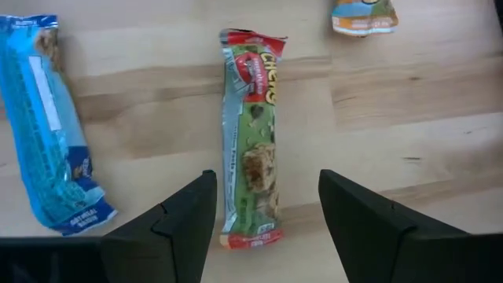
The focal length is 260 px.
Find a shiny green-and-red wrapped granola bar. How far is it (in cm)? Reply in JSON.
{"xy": [253, 173], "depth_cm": 14.5}
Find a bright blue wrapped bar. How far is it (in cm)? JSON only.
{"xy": [49, 126], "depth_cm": 13.8}
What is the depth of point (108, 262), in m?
0.036
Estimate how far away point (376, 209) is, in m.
0.070
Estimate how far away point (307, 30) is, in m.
0.182
